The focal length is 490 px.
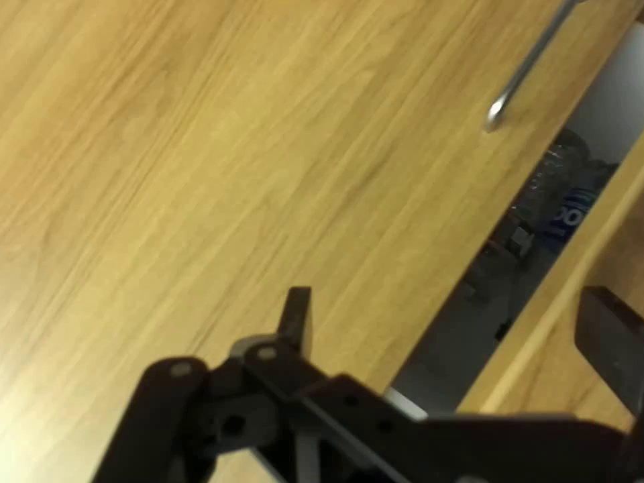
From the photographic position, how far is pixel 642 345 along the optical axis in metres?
0.12

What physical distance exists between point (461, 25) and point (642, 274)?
0.22 metres

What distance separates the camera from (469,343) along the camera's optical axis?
21.55 inches

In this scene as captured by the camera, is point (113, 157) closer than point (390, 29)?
No

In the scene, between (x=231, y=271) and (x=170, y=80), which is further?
(x=170, y=80)

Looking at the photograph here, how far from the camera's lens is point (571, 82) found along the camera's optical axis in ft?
0.98

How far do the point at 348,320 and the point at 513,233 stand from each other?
26.1 centimetres

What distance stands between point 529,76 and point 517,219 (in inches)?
8.33

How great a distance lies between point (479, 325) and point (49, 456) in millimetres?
417

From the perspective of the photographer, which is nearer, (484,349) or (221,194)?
(221,194)

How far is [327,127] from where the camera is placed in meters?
0.33

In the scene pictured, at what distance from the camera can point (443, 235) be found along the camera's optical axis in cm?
30.0

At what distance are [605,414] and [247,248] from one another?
223mm

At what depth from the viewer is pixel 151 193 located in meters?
0.34

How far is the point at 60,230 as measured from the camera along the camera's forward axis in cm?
35.5

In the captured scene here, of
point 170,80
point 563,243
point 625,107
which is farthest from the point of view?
point 563,243

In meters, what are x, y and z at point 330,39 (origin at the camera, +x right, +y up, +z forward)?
(0.006, 0.137, 0.334)

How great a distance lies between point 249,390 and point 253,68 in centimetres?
27.8

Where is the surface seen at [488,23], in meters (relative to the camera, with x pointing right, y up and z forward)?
(0.107, 0.141, 0.314)

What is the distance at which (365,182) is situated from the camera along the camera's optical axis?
1.032 ft

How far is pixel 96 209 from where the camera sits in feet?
1.15

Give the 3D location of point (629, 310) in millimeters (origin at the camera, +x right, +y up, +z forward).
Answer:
(84, -19, 131)

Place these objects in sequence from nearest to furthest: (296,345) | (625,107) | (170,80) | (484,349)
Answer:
(296,345) → (170,80) → (625,107) → (484,349)
